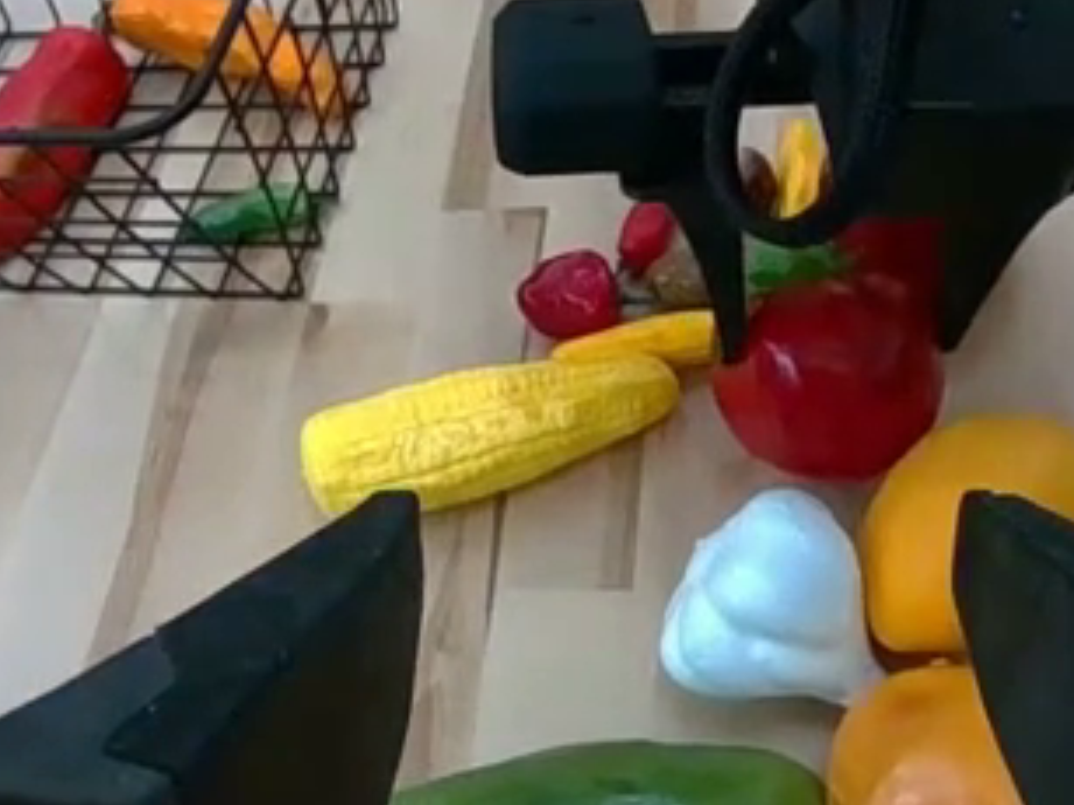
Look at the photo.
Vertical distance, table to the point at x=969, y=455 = 0.051 metres
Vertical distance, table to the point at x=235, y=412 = 0.000 metres
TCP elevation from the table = 0.226 metres
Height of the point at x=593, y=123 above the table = 0.143 metres
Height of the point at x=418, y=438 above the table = 0.034 metres
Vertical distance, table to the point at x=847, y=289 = 0.063 metres
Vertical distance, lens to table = 0.327 metres
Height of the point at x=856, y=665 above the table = 0.027 metres
